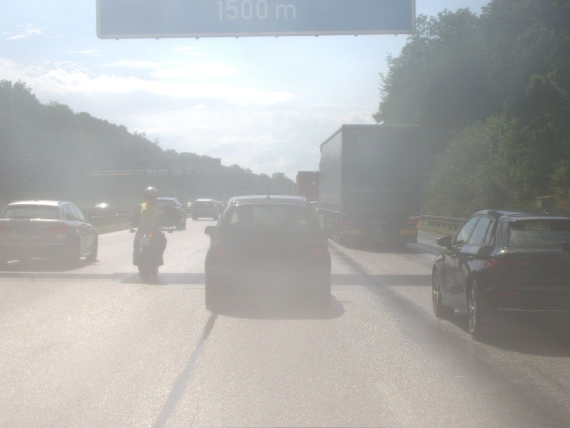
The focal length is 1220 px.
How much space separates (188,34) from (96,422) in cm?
2305

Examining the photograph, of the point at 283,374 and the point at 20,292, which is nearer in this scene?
the point at 283,374

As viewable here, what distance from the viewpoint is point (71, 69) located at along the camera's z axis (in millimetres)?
30761

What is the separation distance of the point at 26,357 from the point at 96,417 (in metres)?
3.26

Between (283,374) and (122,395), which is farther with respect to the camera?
(283,374)

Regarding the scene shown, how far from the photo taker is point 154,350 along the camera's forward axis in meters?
12.7

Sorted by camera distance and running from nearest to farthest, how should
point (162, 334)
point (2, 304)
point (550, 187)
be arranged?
point (162, 334)
point (2, 304)
point (550, 187)

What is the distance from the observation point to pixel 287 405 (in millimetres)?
9110

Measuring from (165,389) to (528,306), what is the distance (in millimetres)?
4309

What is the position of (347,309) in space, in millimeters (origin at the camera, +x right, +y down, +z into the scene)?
(875, 1326, 17156)

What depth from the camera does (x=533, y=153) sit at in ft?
209

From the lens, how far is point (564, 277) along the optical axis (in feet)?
41.2

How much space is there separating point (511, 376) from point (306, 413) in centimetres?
267

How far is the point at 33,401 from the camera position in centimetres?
932

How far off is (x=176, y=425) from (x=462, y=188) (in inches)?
2545

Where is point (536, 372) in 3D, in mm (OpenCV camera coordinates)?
(2267, 1420, 11006)

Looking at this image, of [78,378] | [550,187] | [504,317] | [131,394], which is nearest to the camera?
[131,394]

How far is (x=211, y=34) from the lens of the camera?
30.6 metres

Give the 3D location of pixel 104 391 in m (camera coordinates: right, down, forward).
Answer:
(-1.42, 1.39, 9.66)

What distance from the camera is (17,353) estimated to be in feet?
39.6

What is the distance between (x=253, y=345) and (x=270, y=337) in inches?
30.4

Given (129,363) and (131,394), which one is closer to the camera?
(131,394)

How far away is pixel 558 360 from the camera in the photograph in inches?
468
